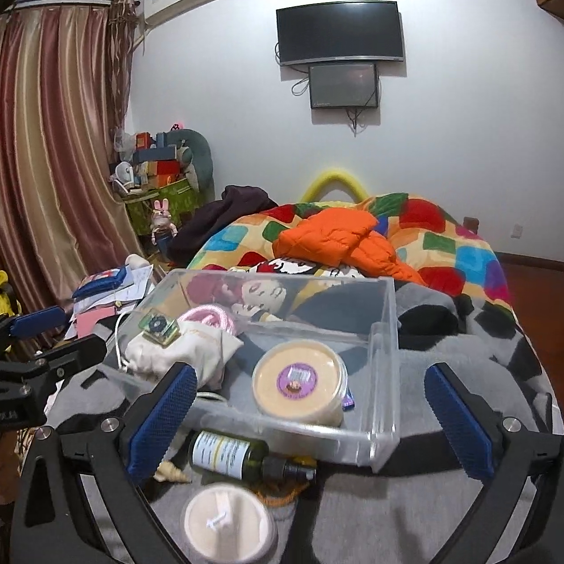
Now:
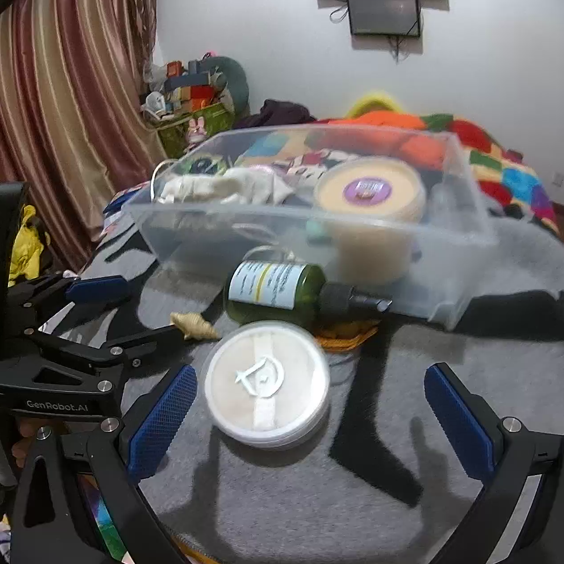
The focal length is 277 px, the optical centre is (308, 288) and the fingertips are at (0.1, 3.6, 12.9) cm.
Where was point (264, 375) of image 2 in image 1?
[226, 523]
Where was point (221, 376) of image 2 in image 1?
[195, 520]
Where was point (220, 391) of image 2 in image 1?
[196, 531]
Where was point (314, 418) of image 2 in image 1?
[263, 550]
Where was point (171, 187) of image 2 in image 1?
[133, 351]
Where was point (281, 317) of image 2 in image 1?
[234, 481]
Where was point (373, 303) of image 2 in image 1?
[303, 473]
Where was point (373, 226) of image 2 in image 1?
[299, 429]
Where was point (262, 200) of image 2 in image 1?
[212, 369]
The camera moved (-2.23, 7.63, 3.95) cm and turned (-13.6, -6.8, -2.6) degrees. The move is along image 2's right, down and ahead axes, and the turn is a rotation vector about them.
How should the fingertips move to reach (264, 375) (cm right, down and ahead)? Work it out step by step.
Match in image 1: (226, 523)
Lens distortion: too large to triangulate
Depth ≈ 12.6 cm
Right of the camera ≈ -2.1 cm
Down from the camera ≈ 4.1 cm
From the fingertips = (right, down, depth) - fingertips = (-2.1, 4.1, 12.6) - (0.1, 3.6, 12.9) = (-2.2, 0.5, -0.3) cm
Would the fingertips close on that exact spot? maybe
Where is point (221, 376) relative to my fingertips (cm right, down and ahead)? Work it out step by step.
Match in image 1: (195, 520)
Lens distortion: too large to triangulate
Depth ≈ 12.8 cm
Right of the camera ≈ -4.3 cm
Down from the camera ≈ 4.3 cm
From the fingertips = (right, down, depth) - fingertips = (-4.3, 4.3, 12.8) - (0.1, 3.6, 12.9) = (-4.4, 0.7, -0.1) cm
Would the fingertips close on that exact spot? maybe
